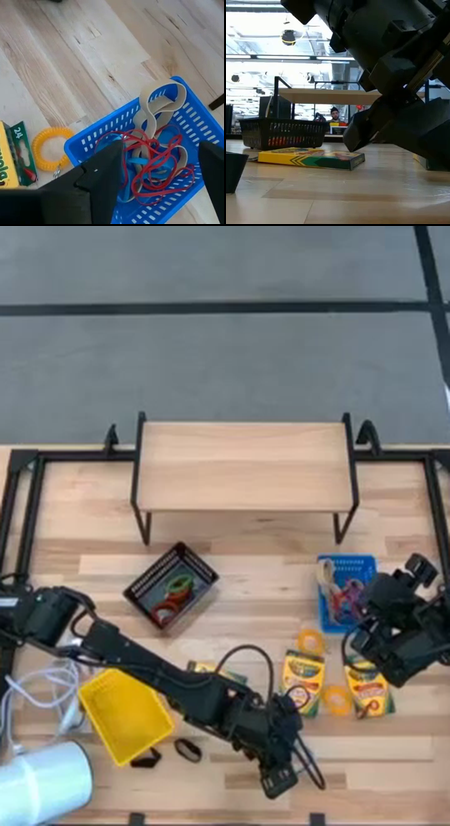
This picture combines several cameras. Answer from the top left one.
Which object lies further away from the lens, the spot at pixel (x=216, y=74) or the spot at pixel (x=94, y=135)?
The spot at pixel (x=216, y=74) is deeper.
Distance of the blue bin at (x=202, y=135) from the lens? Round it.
Estimated at 24 cm.
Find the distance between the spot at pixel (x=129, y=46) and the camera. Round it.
Close to 32 cm.
